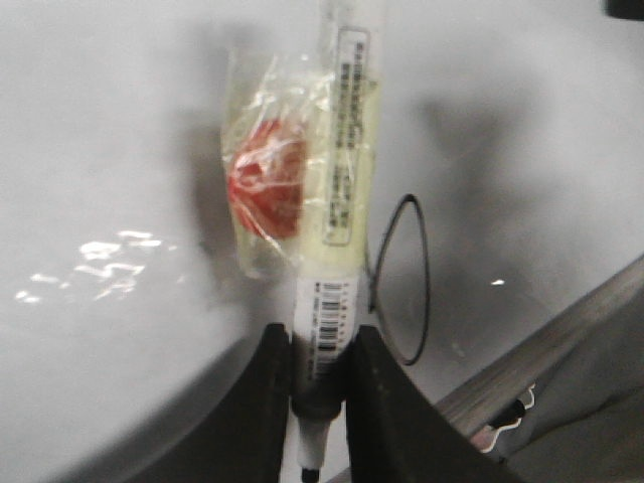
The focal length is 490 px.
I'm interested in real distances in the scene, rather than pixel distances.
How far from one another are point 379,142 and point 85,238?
9.3 centimetres

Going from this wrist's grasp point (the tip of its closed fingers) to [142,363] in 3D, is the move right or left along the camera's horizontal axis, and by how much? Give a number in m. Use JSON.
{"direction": "left", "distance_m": 0.040}

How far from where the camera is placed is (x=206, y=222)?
121 millimetres

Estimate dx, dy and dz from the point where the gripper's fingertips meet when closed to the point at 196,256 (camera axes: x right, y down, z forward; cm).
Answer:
(-3.0, -2.5, 0.3)

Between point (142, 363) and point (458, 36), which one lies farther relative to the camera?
point (458, 36)

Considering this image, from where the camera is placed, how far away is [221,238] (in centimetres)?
12.4

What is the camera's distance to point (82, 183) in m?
0.103

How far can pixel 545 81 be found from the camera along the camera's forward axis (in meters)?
0.229

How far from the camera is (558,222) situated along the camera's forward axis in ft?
0.819

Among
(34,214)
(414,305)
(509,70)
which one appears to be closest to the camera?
(34,214)

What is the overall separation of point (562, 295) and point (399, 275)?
13.6 centimetres

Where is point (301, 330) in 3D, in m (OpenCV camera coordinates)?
(-0.005, 0.023, 0.106)

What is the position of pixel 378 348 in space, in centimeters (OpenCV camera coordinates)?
(1.1, 2.6, 10.1)

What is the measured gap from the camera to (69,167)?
10.1 cm

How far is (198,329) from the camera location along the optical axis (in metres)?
0.121

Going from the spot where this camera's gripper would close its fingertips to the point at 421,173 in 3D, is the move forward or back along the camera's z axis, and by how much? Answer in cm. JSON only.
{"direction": "forward", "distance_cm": 5.8}

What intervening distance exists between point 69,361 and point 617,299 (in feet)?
0.984

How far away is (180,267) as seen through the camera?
11.7 cm

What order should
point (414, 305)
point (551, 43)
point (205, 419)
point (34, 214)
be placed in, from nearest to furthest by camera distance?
point (205, 419)
point (34, 214)
point (414, 305)
point (551, 43)

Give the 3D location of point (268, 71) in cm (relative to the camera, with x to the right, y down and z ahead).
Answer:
(-1.1, -3.1, 10.2)

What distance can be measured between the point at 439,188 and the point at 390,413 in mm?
117

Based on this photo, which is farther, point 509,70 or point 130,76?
point 509,70

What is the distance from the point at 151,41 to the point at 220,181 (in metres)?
0.035

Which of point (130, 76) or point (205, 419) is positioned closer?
point (205, 419)

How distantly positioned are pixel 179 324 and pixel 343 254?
0.145 ft

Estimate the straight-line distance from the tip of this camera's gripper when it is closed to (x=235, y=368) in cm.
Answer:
2.5

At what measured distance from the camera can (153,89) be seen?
0.112m
